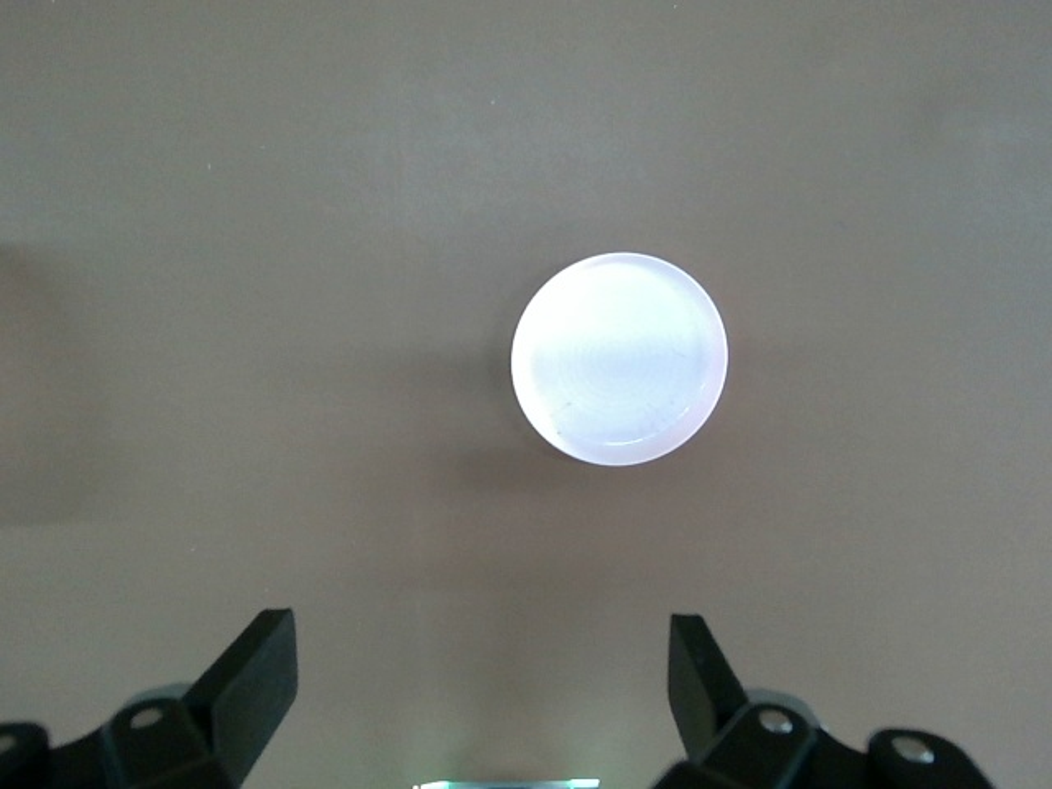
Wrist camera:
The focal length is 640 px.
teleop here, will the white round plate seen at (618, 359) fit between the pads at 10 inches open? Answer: yes
